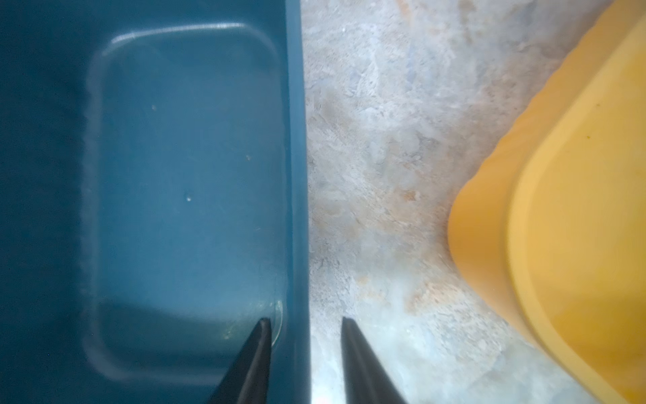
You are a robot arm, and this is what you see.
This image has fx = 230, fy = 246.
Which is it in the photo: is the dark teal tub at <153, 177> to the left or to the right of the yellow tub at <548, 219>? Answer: Left.
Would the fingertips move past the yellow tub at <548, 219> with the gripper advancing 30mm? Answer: No.
